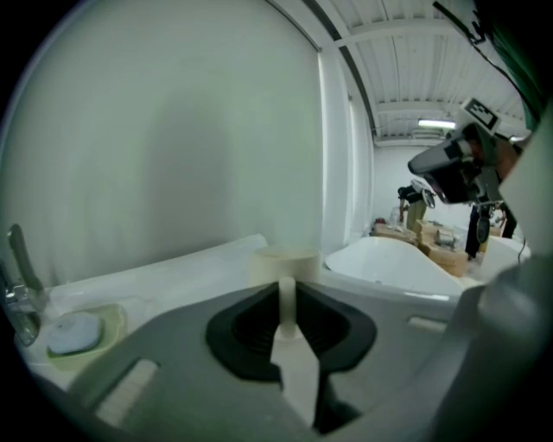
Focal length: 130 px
**Question:** Is point (354, 107) in front of point (215, 192), as seen from the camera? Write 1 for yes and 0 for no.
**Answer:** 0

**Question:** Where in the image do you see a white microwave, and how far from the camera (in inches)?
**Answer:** Not in this picture.

